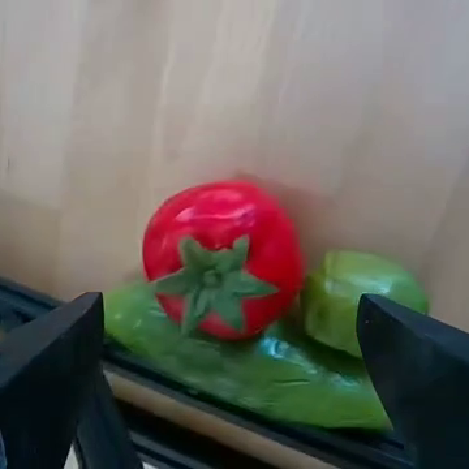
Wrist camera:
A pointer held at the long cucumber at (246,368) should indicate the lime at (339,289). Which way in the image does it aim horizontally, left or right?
right
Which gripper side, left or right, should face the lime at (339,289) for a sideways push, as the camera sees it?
right
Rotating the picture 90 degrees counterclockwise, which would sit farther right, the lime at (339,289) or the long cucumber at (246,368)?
the long cucumber
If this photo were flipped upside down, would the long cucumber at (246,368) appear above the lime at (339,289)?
yes
